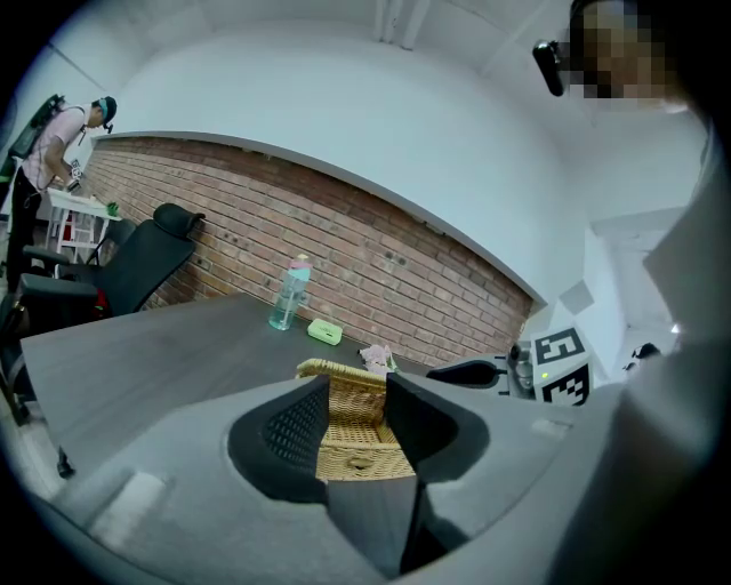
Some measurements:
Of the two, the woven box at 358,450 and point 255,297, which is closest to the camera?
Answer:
woven box at 358,450
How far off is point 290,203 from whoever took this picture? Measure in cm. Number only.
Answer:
74.7
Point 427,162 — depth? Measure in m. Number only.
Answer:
0.675
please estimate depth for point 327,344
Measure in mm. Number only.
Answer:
635
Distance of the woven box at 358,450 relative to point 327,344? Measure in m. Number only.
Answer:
0.491
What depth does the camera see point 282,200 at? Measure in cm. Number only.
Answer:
74.0
